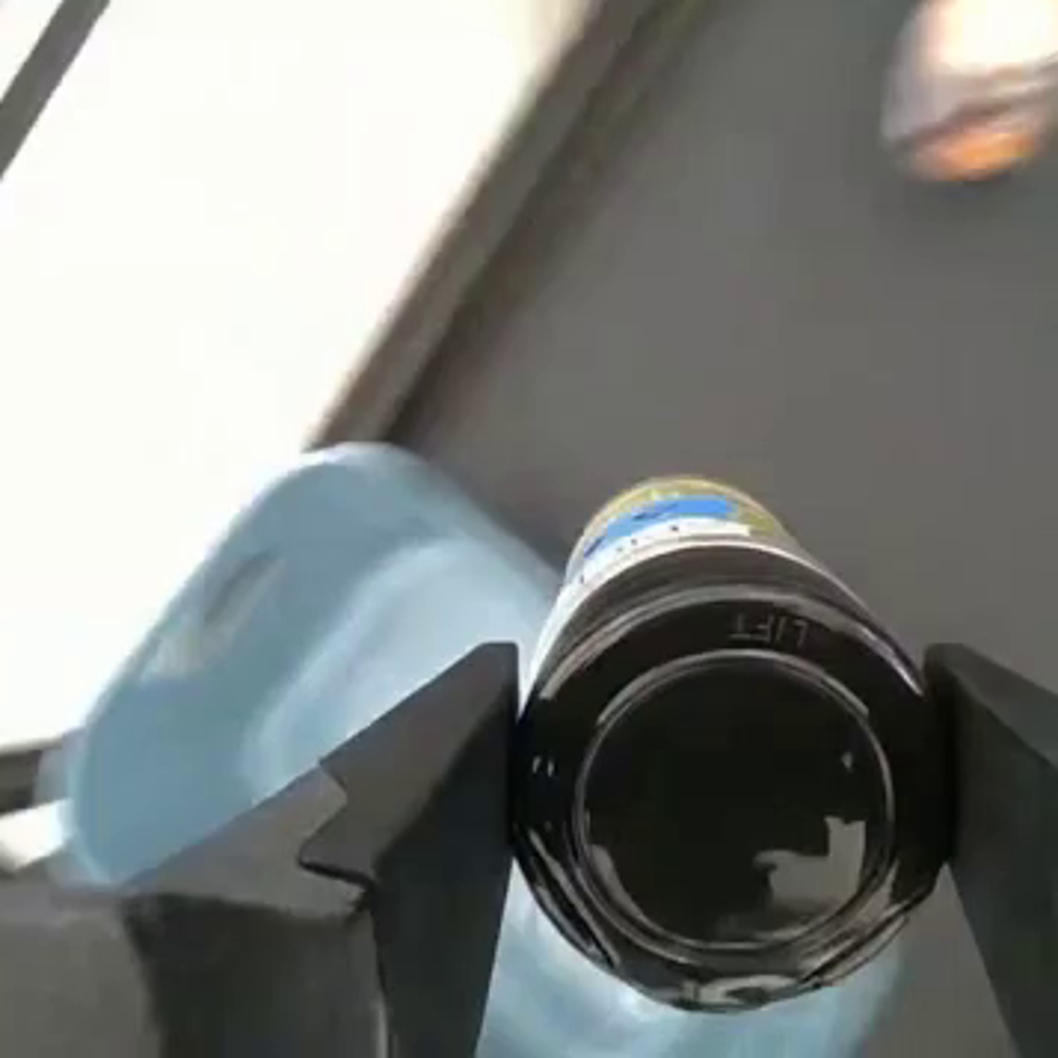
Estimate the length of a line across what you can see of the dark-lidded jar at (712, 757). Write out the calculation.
Actual span ≈ 4.3 cm
Opposite edges: (552, 918), (862, 608)
Span in pixels = √((862 − 552)² + (918 − 608)²) = 438 px
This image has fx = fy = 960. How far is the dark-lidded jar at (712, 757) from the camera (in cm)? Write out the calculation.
Depth = focal length × actual span ÷ span in pixels = 960 × 4.3 ÷ 438 = 9.4 cm
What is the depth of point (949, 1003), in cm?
30.2
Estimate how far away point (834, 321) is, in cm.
32.8
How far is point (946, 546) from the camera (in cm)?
31.6
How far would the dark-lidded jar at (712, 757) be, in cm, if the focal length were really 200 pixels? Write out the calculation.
Depth = focal length × actual span ÷ span in pixels = 200 × 4.3 ÷ 438 = 2.0 cm
